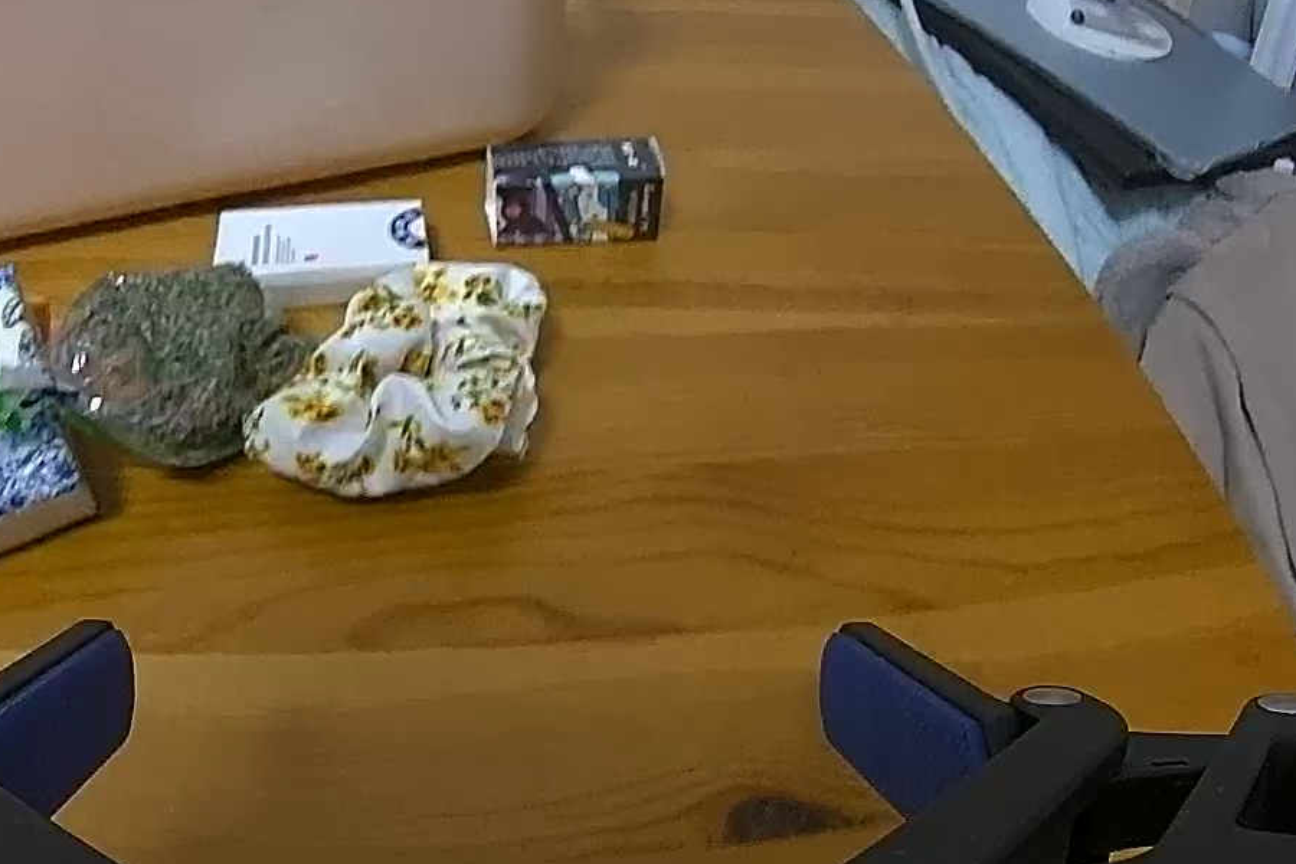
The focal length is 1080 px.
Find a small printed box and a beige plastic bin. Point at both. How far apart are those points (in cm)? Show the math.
Small printed box: pixel (575, 195), depth: about 29.3 cm
Beige plastic bin: pixel (154, 7), depth: about 26.3 cm
Gap across the image: about 12.1 cm
Depth gap = 29.3 - 26.3 = 3.0 cm
Distance = sqrt(gap across the image^2 + depth gap^2) = sqrt(12.1^2 + 3.0^2) = 12.5 cm
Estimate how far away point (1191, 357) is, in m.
0.406
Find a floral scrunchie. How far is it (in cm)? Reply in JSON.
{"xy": [406, 396], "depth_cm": 21.9}
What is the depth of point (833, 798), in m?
0.178
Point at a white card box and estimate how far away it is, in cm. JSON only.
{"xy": [327, 245], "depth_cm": 28.2}
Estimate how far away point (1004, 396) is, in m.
0.258
